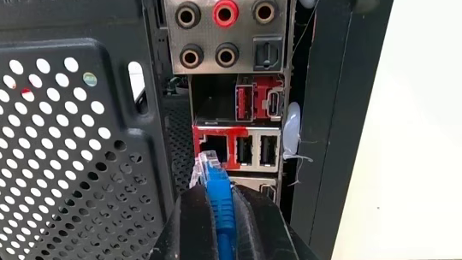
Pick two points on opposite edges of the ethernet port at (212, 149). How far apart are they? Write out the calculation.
True size ≈ 1.0 cm
Endpoints: (200, 149), (227, 149)
Apparent size = 227 − 200 = 27 px
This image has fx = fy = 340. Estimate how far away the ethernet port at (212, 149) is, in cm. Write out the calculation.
Distance = focal length × true size ÷ apparent size = 340 × 1.0 ÷ 27 = 12.6 cm
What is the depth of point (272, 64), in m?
0.11
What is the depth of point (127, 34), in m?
0.11
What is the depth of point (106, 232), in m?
0.16
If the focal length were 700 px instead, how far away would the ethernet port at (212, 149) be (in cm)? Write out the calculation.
Distance = focal length × true size ÷ apparent size = 700 × 1.0 ÷ 27 = 25.9 cm
